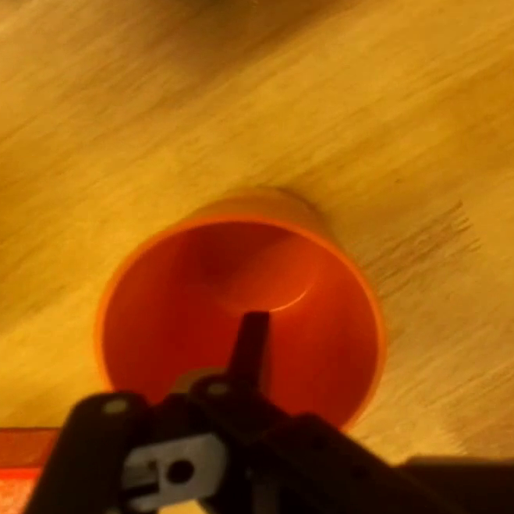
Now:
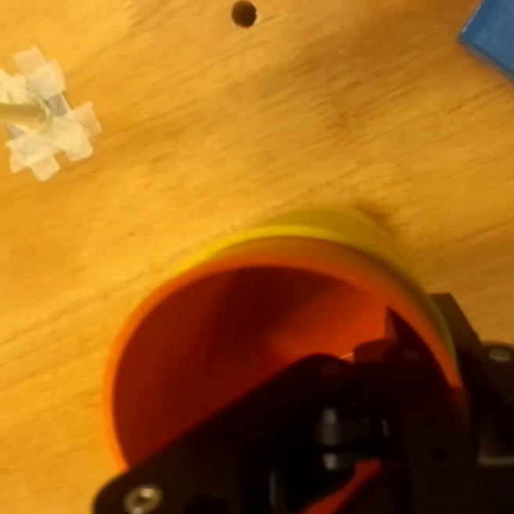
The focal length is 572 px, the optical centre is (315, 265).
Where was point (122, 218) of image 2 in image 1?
out of view
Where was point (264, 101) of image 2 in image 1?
out of view
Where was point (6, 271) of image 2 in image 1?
out of view
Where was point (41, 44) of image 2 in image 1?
out of view
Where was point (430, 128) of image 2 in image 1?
out of view
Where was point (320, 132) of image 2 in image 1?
out of view
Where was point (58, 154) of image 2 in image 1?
out of view
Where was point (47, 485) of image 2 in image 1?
out of view
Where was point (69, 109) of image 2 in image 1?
out of view
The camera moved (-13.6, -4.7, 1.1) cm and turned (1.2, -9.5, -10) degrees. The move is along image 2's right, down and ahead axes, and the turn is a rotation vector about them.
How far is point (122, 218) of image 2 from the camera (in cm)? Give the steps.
Same point in image 1: out of view, so can't triangulate
Estimated depth ≈ 25.1 cm
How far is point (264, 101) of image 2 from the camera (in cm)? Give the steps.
Same point in image 1: out of view, so can't triangulate
Estimated depth ≈ 22.3 cm
